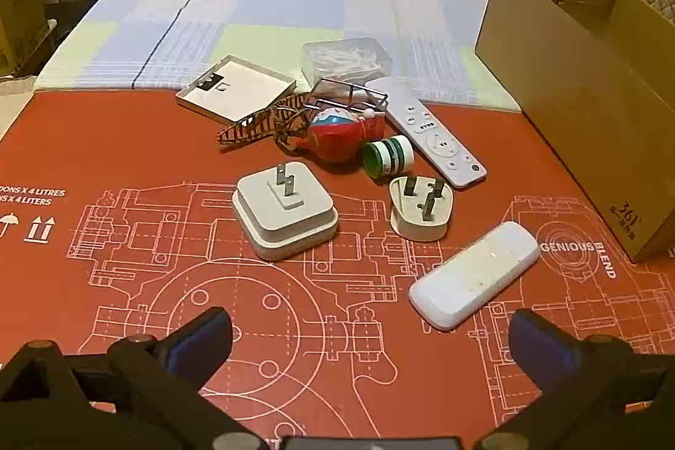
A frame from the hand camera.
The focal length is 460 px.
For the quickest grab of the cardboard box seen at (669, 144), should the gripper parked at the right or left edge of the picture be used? right
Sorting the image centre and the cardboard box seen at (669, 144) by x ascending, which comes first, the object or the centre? the centre
